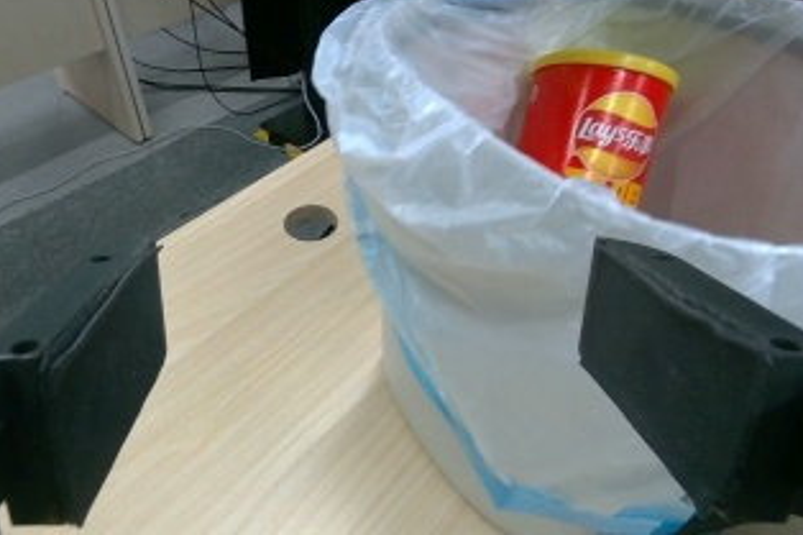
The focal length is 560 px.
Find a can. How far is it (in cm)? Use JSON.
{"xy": [602, 90], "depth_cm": 23.7}
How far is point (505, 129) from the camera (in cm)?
28.6
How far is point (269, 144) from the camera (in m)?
1.75
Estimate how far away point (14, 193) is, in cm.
161.4
